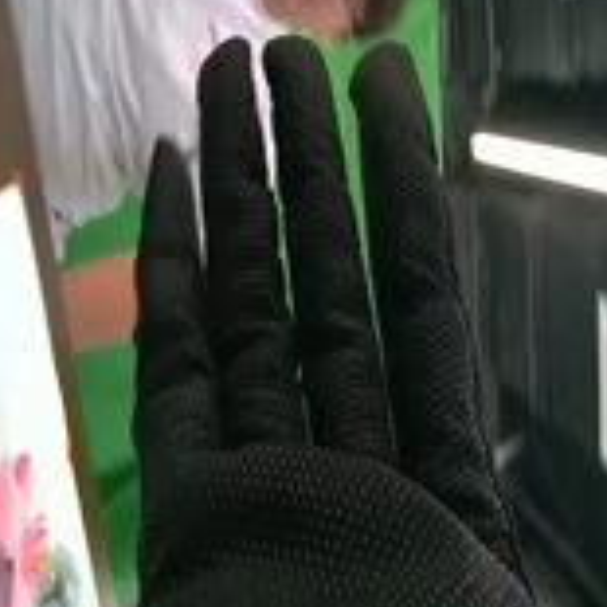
Taking the pink flower @ (5, 550) as the reference, how far behind it is the spot at (573, 350) in depth? Use a full sentence.
Behind the pink flower @ (5, 550), at a greater camera distance, sits the spot at (573, 350), by 1.98 metres.
How far from the spot at (41, 538) is the pink flower @ (5, 550)? Use a full sentence.
Taking depth into account, the pink flower @ (5, 550) and the spot at (41, 538) are 0.03 metres apart.
Depth estimate for the bluish flower @ (56, 597), please. Use a full sentence.
The estimated depth of the bluish flower @ (56, 597) from the camera is 0.35 metres.
Camera distance of the spot at (546, 264)? Use a full sentence.
From the lens, the spot at (546, 264) is about 2.38 metres away.
Which has more distance from the camera: the spot at (41, 538) or the spot at (518, 436)? Use a full sentence.
Given the spot at (518, 436) and the spot at (41, 538), the farther one from the lens is the spot at (518, 436).
The spot at (558, 80) — depth? Use a full sentence.
Measured from the camera, the spot at (558, 80) is 2.26 metres away.
What's the range from the camera to the spot at (573, 103)? Use a full sentence.
The z-distance from the camera to the spot at (573, 103) is 2.18 metres.
